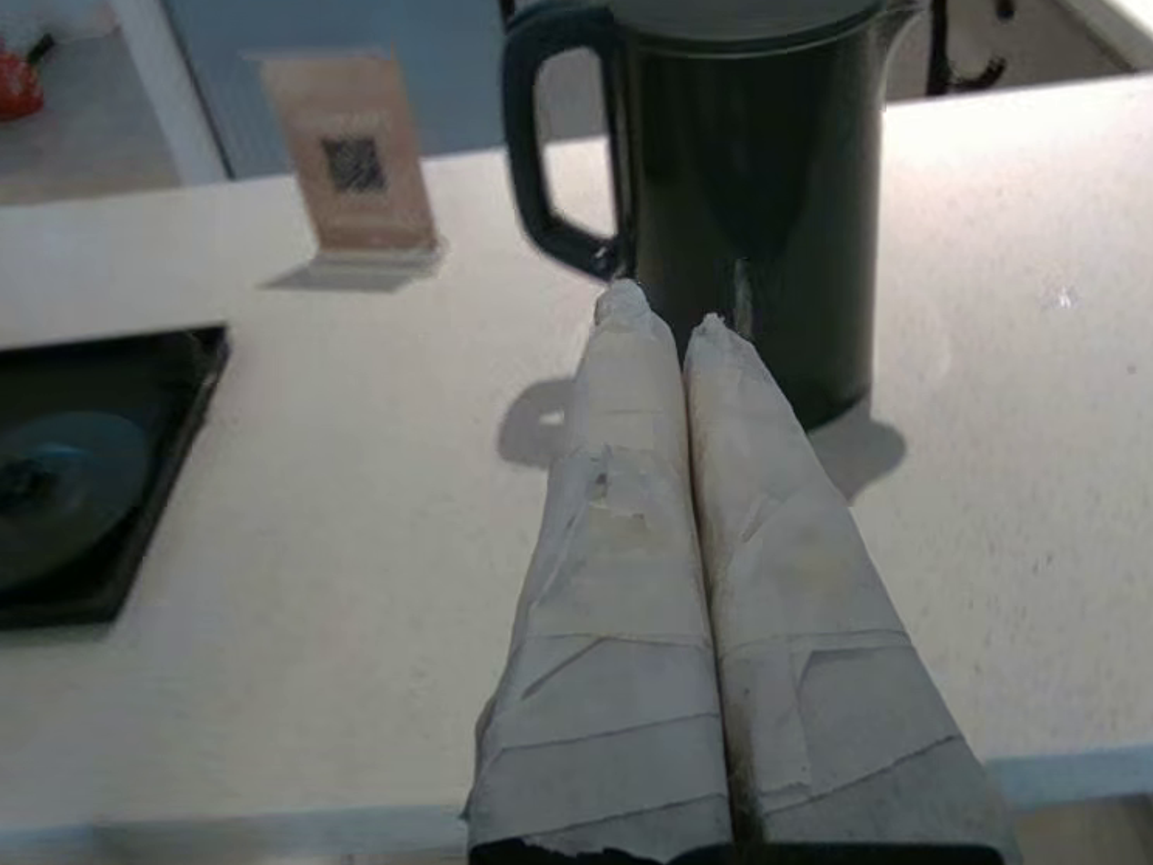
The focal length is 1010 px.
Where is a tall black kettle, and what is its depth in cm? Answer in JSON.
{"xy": [752, 174], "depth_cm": 45.5}
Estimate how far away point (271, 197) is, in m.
0.841
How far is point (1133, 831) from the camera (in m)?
1.193
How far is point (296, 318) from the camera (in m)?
0.701
